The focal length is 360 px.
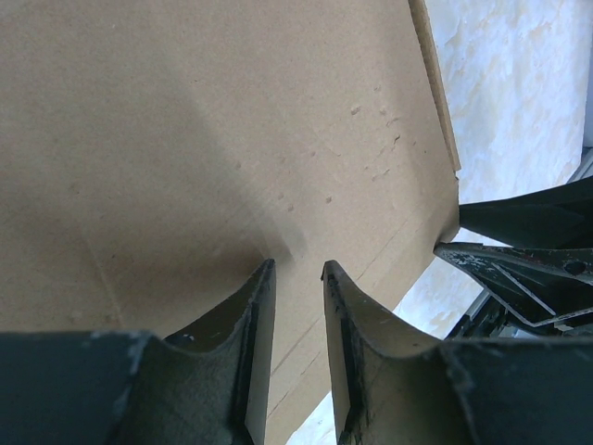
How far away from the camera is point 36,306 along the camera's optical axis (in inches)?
3.90

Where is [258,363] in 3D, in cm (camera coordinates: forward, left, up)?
(9.2, 1.1, -3.6)

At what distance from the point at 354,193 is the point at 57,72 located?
12.2 cm

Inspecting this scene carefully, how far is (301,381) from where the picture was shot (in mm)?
187

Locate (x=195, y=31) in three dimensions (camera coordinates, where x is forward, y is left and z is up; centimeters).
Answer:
(11.0, 3.2, 5.9)

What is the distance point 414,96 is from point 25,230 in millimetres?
174

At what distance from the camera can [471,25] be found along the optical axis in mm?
288

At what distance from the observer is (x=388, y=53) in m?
0.168

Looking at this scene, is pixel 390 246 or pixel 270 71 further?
pixel 390 246

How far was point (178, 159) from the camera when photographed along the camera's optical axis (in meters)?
0.115

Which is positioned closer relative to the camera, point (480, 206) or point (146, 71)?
point (146, 71)

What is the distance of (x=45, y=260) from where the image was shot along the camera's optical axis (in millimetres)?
98

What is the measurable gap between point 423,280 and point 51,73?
33.0 centimetres

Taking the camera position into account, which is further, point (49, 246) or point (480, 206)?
point (480, 206)

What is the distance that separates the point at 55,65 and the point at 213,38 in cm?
4.6

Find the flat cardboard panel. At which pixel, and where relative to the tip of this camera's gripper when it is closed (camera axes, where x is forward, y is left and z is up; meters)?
(232, 120), offset (-0.025, 0.025, 0.055)

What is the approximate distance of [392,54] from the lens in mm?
169

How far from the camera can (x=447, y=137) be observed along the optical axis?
211 millimetres
